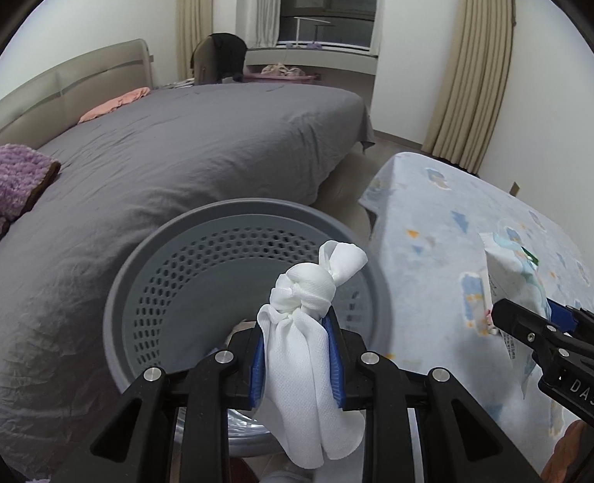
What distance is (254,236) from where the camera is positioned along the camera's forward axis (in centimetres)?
31.0

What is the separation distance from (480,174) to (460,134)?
36.0cm

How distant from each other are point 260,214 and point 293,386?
0.762 ft

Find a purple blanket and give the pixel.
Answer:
(14,179)

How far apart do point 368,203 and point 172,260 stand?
0.508 metres

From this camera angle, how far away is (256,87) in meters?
1.013

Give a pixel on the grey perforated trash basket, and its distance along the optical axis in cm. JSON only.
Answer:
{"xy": [149, 288], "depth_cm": 23.1}

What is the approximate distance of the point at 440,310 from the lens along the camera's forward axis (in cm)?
20.1

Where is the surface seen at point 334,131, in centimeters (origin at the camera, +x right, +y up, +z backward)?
(13.1, 39.3, -78.0)

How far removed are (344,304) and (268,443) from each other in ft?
0.559

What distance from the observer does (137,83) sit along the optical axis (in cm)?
145.7

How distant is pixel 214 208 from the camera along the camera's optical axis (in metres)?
0.273

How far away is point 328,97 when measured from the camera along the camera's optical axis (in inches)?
33.02

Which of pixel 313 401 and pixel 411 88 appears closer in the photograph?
pixel 313 401

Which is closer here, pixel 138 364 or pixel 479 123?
pixel 138 364

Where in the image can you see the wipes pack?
(510, 272)

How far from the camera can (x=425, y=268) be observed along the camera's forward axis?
24.0cm

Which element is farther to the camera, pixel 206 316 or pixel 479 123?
pixel 479 123

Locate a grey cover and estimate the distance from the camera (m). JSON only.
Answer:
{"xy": [180, 148], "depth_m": 0.391}

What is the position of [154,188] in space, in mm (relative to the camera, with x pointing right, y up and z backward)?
(-211, 80, -301)

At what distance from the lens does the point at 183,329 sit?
0.292 meters
